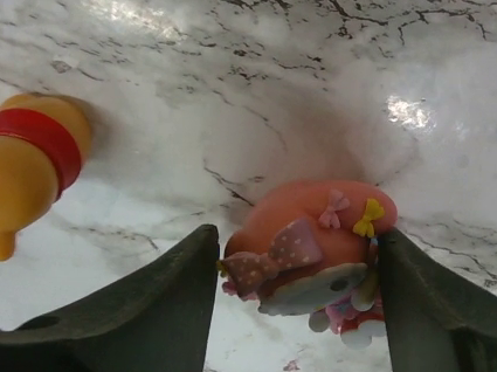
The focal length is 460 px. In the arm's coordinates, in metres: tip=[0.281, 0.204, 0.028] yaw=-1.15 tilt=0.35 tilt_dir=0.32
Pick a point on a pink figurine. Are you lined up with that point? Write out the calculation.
Pink figurine: at (298, 255)
Where the gripper would land: (297, 236)
Error right in the picture ≈ 0.000 m
Error up in the picture ≈ 0.011 m, after correcting for the viewing angle (in raw pixels, the point is below the landing spot)
Picture right, in the arm's axes = (cos(yaw), sin(yaw)) = (cos(-1.15), sin(-1.15)) = (0.408, -0.913)
Picture up, in the arm's axes = (-sin(yaw), cos(yaw)) = (0.913, 0.408)
Move = error right × picture right + error up × picture up = 0.000 × (0.408, -0.913) + 0.011 × (0.913, 0.408) = (0.010, 0.004) m
New position = tip + move = (0.281, 0.204) + (0.010, 0.004) = (0.291, 0.208) m
Length of the move = √(0.010² + 0.004²) = 0.011 m
Lined up (within 0.02 m)? 0.011 < 0.02, so yes
